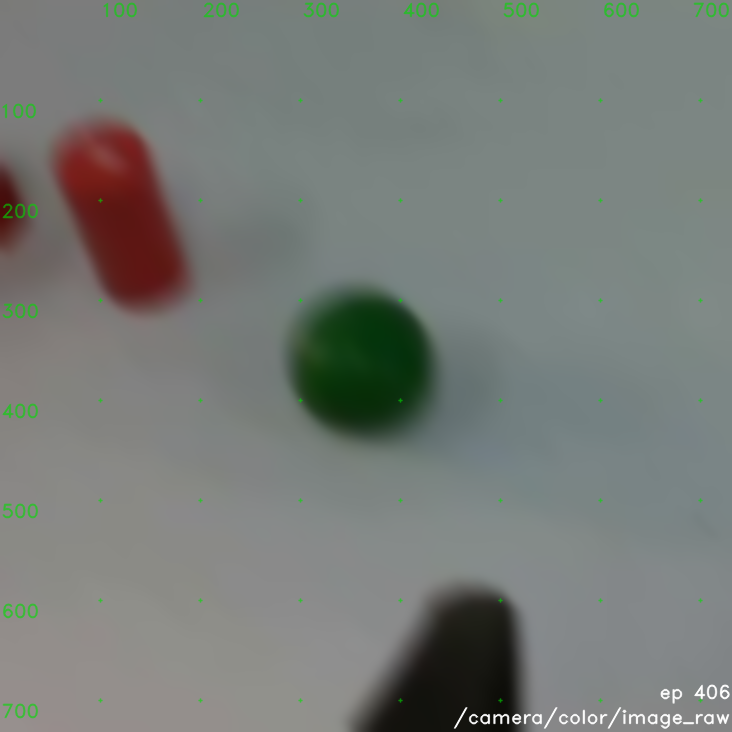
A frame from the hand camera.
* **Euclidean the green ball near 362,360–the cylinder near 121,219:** 9.3 centimetres
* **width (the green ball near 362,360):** 4.4 centimetres
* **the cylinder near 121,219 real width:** 2.8 centimetres
